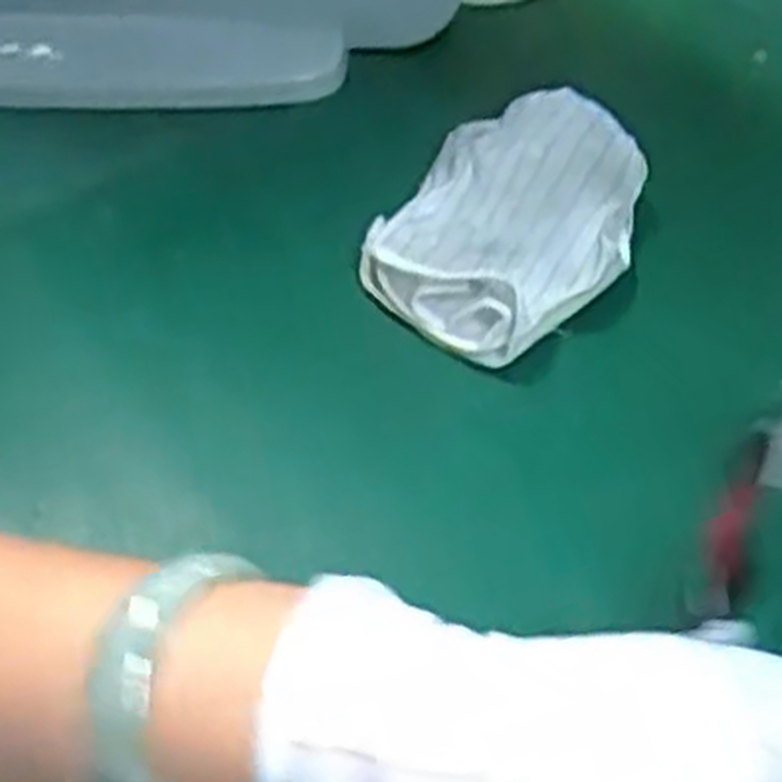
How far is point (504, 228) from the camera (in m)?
0.470
